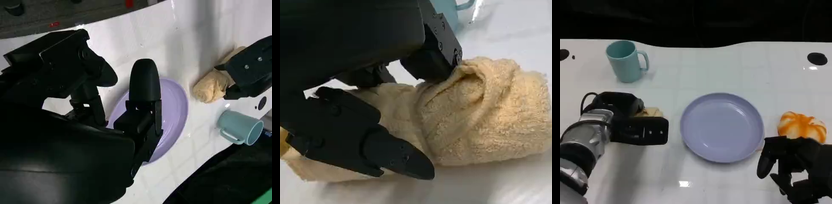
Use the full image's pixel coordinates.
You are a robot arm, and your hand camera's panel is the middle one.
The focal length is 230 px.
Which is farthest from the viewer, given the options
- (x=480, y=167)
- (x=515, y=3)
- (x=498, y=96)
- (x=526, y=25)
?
(x=515, y=3)

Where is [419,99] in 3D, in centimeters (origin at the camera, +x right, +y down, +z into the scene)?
(0.3, -0.2, 13.4)

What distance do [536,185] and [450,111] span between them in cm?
6.3

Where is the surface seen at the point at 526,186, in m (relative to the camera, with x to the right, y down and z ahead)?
(0.062, 0.048, 0.123)

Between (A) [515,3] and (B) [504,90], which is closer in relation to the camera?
(B) [504,90]

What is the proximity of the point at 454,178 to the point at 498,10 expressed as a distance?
23.2cm

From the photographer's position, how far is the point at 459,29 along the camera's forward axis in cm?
29.7

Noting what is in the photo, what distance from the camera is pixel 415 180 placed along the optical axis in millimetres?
163

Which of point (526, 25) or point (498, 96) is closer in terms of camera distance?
point (498, 96)

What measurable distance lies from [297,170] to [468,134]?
0.128 m

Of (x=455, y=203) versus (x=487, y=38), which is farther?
(x=487, y=38)

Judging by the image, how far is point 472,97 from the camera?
122 mm

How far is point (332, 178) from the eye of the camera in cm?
16.9

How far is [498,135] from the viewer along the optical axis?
12.2cm

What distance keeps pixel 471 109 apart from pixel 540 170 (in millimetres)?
55

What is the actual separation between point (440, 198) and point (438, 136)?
1.73 inches

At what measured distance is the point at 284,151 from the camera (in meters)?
0.171

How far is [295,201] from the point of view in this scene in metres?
0.197

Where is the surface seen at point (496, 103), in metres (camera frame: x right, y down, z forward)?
(0.044, 0.001, 0.122)

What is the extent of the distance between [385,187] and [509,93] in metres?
0.112

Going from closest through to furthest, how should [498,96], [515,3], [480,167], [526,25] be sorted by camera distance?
[498,96] → [480,167] → [526,25] → [515,3]

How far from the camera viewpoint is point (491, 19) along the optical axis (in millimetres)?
276

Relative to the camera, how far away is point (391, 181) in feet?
0.560
